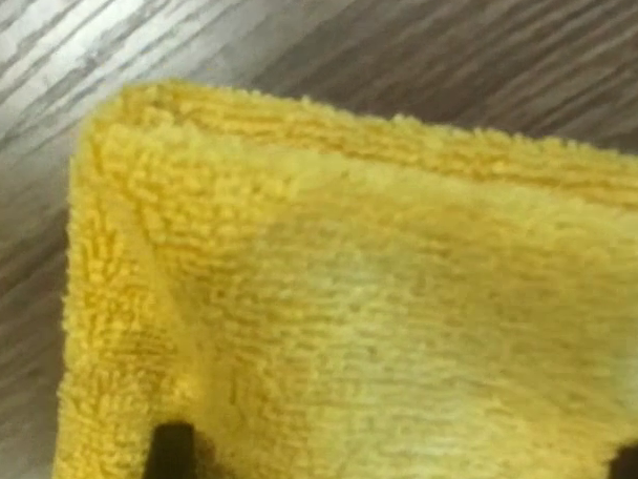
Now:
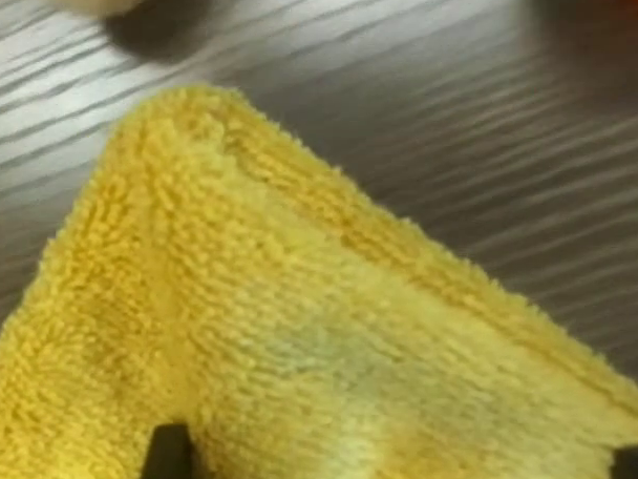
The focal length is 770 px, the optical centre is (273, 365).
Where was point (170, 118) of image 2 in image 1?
moved
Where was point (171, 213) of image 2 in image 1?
moved
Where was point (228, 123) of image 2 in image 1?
moved
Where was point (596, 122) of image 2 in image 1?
out of view
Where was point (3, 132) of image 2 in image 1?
out of view
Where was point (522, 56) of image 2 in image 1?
out of view
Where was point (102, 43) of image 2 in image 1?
out of view
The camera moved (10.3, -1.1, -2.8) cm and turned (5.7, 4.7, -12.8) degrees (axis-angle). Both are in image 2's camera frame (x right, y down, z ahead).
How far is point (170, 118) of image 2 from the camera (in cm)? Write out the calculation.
In image 1: it moved, so can't triangulate
Depth ≈ 14.5 cm
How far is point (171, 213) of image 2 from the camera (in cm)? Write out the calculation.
In image 1: it moved, so can't triangulate
Depth ≈ 14.5 cm
